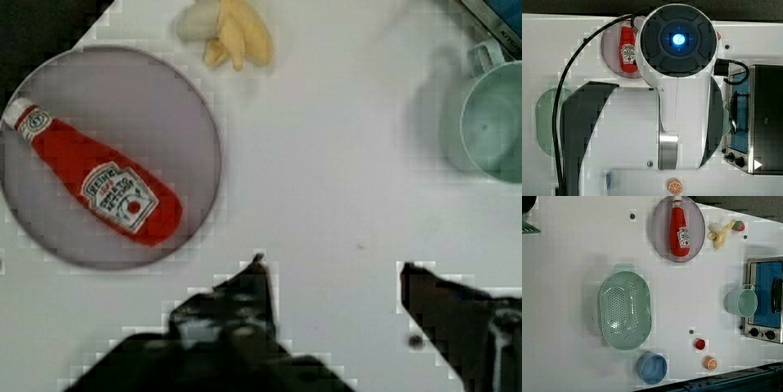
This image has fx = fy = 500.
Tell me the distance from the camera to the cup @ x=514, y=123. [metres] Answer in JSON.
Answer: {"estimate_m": 0.559}
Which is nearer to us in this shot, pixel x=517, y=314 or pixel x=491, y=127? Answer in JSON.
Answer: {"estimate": "pixel x=517, y=314"}
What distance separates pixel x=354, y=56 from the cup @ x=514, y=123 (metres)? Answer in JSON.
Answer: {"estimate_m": 0.187}
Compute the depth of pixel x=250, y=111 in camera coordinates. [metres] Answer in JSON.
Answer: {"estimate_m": 0.566}
